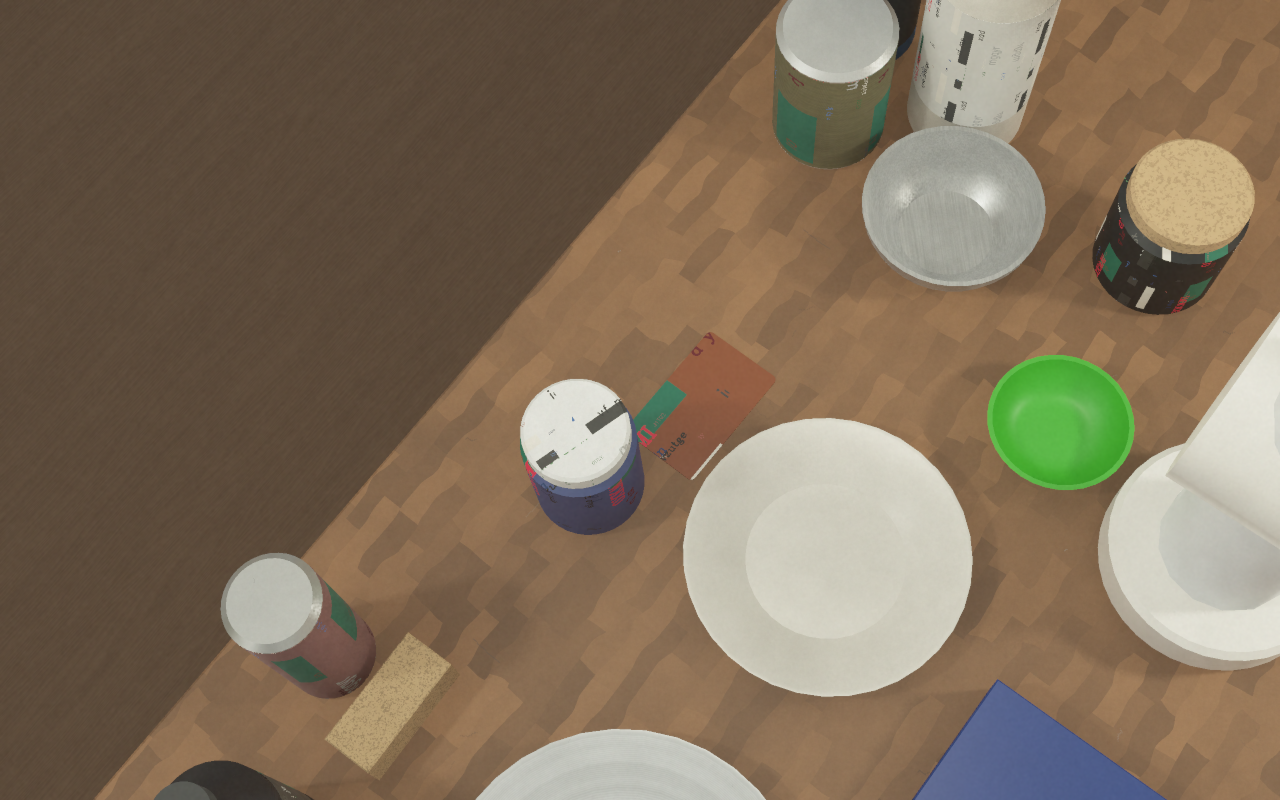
[INFO] distance from camera to the box at column 392, row 706: 85.9 cm
[INFO] the card at column 701, row 405 distance from viewpoint: 94.7 cm
[INFO] larger camera distance the plate at column 827, row 557 or the surface at column 307, row 577: The plate at column 827, row 557
[INFO] the bowl at column 1060, row 422 range from camera: 92.6 cm
[INFO] foreground pick, the surface at column 1097, row 267 vs the surface at column 126, row 427: The surface at column 1097, row 267
[INFO] estimated depth of the surface at column 951, row 199: 98.6 cm
[INFO] real distance the card at column 701, row 405 to the plate at column 827, row 557: 12.4 cm
[INFO] the surface at column 399, row 226 vs the surface at column 987, row 232 farther: The surface at column 399, row 226
